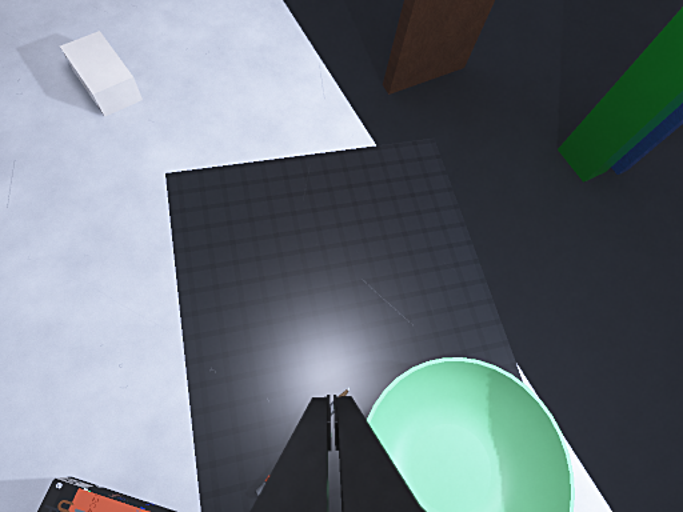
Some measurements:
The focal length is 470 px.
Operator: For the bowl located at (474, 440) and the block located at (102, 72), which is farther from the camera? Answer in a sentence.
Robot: In terms of distance to the camera, between the bowl located at (474, 440) and the block located at (102, 72) the larger belongs to the block.
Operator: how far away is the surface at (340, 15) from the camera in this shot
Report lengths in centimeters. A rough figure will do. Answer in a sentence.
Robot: The camera is separated from the surface at (340, 15) by 180cm.
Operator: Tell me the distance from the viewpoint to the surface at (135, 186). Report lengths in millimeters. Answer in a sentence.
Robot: The surface at (135, 186) has a depth from the camera of 459mm.
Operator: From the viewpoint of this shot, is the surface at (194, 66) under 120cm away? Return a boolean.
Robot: true
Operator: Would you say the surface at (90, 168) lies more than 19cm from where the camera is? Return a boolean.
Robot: true
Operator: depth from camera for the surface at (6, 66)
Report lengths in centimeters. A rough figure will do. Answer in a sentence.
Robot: Measured from the camera, the surface at (6, 66) is 50cm away.
